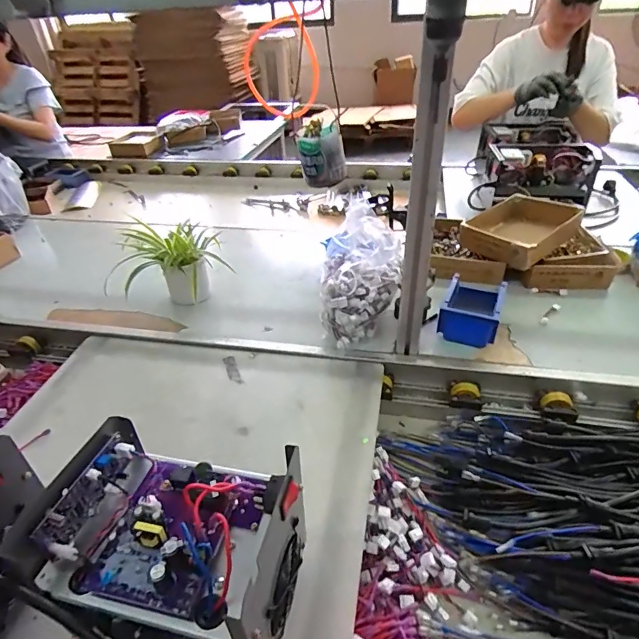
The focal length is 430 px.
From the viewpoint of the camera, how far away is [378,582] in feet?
1.72

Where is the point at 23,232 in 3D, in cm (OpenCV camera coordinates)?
(-88.8, -26.2, 128.7)

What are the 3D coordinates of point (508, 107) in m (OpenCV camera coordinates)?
(0.638, -0.715, 1.449)

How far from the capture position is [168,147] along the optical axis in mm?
2053

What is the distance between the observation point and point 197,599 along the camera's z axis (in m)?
0.36

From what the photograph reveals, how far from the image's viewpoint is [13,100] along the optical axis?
6.646ft

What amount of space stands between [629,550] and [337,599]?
14.03 inches

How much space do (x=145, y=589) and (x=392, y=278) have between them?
0.58 m

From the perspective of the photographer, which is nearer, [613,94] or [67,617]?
[67,617]

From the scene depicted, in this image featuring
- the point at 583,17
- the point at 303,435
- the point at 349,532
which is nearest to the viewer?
the point at 349,532

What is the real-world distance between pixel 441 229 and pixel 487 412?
21.56 inches

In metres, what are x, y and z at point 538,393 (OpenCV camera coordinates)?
(0.376, 0.127, 0.737)

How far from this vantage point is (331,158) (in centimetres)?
57.9

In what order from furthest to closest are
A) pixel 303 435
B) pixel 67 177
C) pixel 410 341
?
1. pixel 67 177
2. pixel 410 341
3. pixel 303 435

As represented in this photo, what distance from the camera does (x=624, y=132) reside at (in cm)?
179.6

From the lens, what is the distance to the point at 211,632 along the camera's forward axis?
345 mm

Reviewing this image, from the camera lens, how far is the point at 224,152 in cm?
216.8

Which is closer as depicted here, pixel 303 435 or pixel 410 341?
pixel 303 435

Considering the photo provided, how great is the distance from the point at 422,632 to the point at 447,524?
0.14 m

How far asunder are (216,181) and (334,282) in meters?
1.32

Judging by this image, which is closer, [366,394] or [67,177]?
[366,394]

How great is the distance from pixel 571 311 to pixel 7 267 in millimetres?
1378

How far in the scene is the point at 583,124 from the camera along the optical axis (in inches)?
57.77
